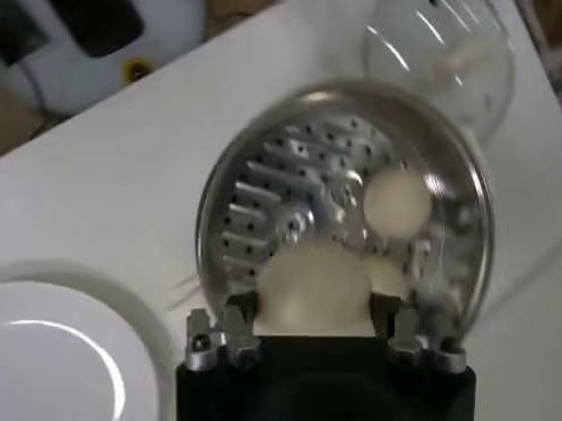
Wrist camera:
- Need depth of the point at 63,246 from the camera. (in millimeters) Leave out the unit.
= 475
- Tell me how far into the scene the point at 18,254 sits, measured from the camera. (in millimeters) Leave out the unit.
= 463
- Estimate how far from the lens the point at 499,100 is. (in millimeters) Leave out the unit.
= 617
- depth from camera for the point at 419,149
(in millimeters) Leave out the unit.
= 422
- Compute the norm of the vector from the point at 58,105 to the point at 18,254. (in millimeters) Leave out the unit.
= 588
